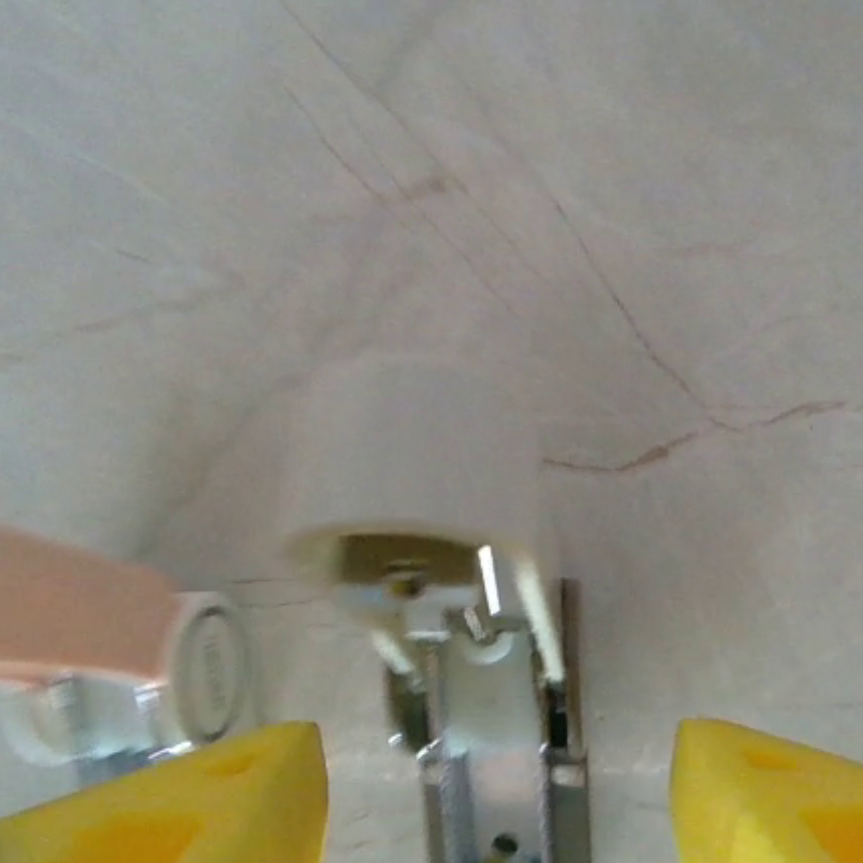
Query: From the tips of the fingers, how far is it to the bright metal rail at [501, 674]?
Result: approx. 0.7in
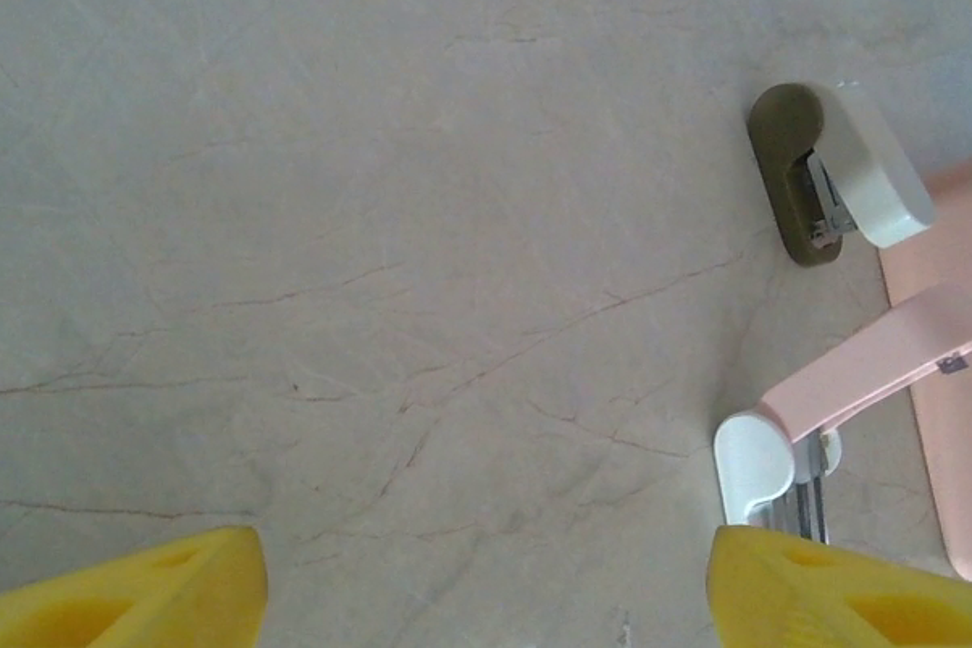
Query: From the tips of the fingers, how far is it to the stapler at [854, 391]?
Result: approx. 4.6in
